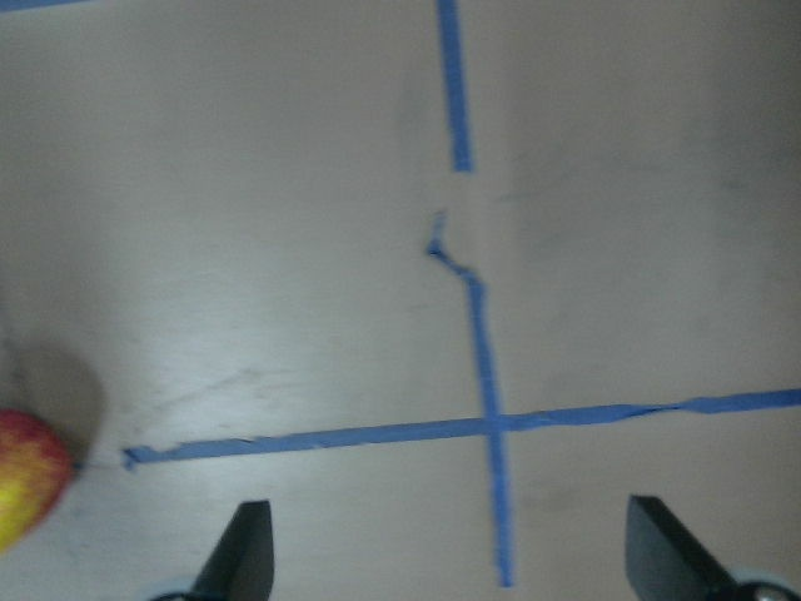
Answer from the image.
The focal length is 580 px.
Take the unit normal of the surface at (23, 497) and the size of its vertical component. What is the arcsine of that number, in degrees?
22
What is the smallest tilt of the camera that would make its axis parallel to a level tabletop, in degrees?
77
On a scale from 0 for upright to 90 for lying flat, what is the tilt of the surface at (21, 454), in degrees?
6
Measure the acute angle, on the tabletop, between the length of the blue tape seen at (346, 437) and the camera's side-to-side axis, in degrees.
7
